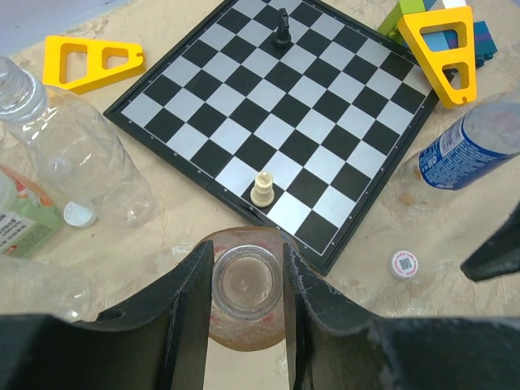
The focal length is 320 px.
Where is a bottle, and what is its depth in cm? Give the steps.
Location: (76, 152)
Edges: (44, 181), (94, 108)
Span in the image = sqrt((94 - 44)^2 + (181 - 108)^2) = 88 px
Physical span ≈ 6.4 cm
Distance = focal length * physical span / span in the image = 320 * 6.4 / 88 = 23.3 cm
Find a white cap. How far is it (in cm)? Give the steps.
Location: (78, 215)
Edges: (64, 209), (93, 224)
Span in the image = sqrt((93 - 64)^2 + (224 - 209)^2) = 33 px
Physical span ≈ 3.4 cm
Distance = focal length * physical span / span in the image = 320 * 3.4 / 33 = 33.0 cm
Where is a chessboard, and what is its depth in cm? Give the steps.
Location: (323, 111)
Edges: (188, 35), (387, 178)
Span in the image = sqrt((387 - 188)^2 + (178 - 35)^2) = 245 px
Physical span ≈ 31.1 cm
Distance = focal length * physical span / span in the image = 320 * 31.1 / 245 = 40.6 cm
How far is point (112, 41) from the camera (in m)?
0.43
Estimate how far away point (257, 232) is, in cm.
16.4
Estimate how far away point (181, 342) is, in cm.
8.5
